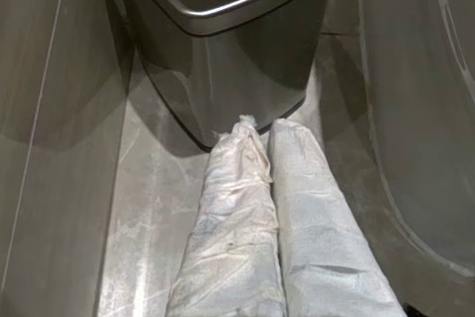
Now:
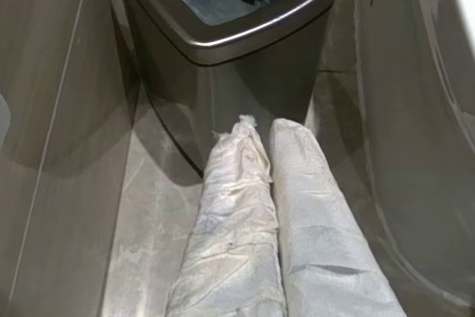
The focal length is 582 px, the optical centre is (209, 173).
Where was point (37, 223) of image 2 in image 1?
[27, 207]
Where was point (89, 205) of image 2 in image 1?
[84, 182]
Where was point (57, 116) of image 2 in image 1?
[45, 93]
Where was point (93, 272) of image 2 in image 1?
[90, 249]
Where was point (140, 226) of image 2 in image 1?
[138, 199]
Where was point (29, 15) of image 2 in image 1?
out of view
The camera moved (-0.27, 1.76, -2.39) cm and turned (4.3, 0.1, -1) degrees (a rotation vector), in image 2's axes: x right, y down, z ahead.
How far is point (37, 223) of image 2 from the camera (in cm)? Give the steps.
In image 1: (27, 207)
Lens distortion: small
Without the rotation = (27, 207) rotated by (-4.3, -0.1, 1) degrees = (24, 248)
Shift in y = 248 − 223 = 25 px
Pixels from centre = 248 − 173 = 75 px
Depth = (focal length × move down − pixels from centre × move ahead) / shift = (582 × 1.76 − 75 × (-2.39)) / 25 = (1024.32 − (-179.25)) / 25 = 1203.57 / 25 = 48.1 cm
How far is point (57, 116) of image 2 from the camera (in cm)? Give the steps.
In image 1: (45, 93)
Lens distortion: small
Without the rotation = (45, 93) rotated by (-4.3, -0.1, 1) degrees = (46, 134)
Shift in y = 134 − 116 = 18 px
Pixels from centre = 134 − 173 = -39 px
Depth = (focal length × move down − pixels from centre × move ahead) / shift = (582 × 1.76 − (-39) × (-2.39)) / 18 = (1024.32 − 93.21) / 18 = 931.11 / 18 = 51.7 cm
